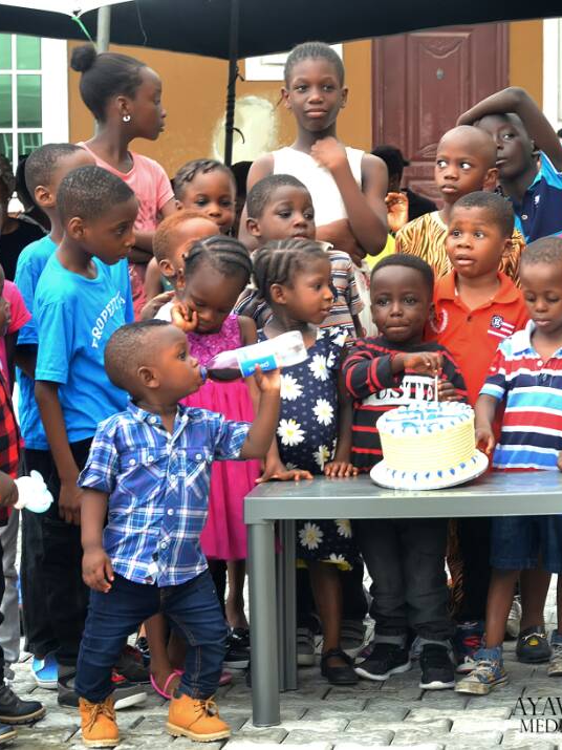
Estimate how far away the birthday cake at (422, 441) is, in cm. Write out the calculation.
Endpoints: (371, 469), (487, 469)
Physical span ~ 34.6 cm
Span in the image = 487 - 371 = 116 px
Focal length ~ 1460 px
Depth = focal length * physical span / span in the image = 1460 * 34.6 / 116 = 435.5 cm
